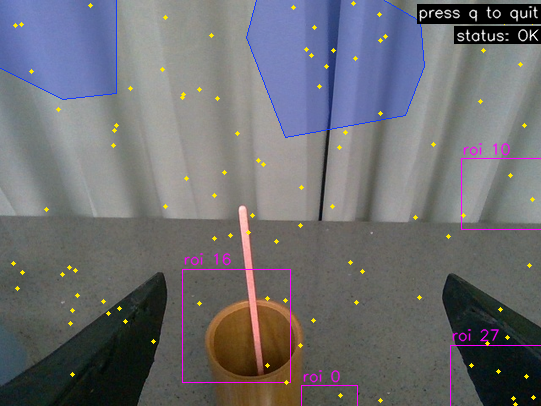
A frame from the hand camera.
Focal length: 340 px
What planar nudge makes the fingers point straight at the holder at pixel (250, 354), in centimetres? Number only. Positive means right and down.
[-2.8, 22.0]
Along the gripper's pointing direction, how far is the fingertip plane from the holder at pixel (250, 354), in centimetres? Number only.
13.6
